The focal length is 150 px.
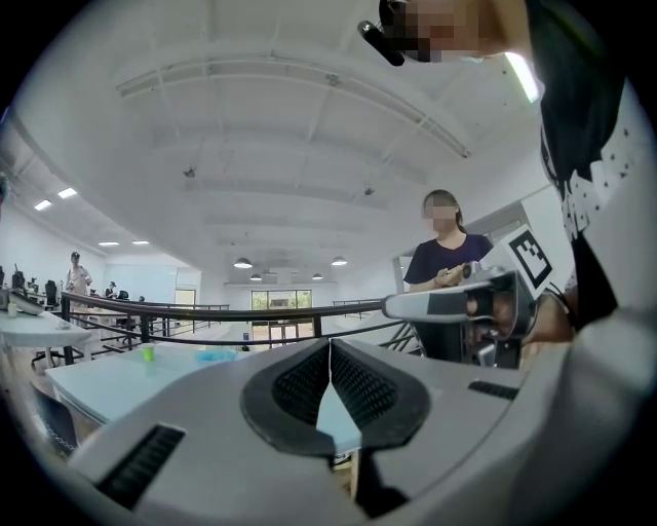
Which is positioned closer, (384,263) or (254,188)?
(254,188)

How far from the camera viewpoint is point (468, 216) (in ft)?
9.30

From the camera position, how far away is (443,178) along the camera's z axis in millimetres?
3048

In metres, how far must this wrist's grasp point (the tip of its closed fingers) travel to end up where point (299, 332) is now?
9.80

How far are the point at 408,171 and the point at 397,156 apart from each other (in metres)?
0.60

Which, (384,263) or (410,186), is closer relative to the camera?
(410,186)

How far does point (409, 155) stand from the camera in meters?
2.78

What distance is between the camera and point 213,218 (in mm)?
4198

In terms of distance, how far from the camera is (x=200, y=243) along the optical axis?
4.17 metres

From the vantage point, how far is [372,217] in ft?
17.38

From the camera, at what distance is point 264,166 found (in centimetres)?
292.9

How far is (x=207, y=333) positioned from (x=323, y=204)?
6018 millimetres

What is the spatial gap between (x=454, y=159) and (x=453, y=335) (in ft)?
14.70

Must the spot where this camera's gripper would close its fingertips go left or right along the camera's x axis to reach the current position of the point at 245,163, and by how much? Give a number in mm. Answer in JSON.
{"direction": "left", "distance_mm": 1753}

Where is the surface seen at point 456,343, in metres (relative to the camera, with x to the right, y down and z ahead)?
(0.131, 0.083, 0.124)

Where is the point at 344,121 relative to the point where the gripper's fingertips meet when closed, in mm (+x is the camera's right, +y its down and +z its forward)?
(258, -2463, 1989)

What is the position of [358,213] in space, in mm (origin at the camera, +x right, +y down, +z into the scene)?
(1000, -1680, 5001)

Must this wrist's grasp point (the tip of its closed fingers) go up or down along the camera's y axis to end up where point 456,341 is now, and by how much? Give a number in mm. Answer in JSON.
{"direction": "down", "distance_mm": 27}

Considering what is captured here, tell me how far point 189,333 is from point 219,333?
197.2cm

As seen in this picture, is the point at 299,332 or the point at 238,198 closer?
the point at 238,198

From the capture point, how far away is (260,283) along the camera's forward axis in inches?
276.42

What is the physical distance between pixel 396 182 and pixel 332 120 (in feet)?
7.92

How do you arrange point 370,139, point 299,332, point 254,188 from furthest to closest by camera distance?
point 299,332, point 254,188, point 370,139

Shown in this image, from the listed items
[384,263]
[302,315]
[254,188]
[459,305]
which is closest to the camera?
[459,305]

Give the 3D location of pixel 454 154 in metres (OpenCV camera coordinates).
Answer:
(2.696, -2.346, 2.396)

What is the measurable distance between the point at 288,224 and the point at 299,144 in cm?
285.2

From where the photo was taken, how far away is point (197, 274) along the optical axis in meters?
4.67
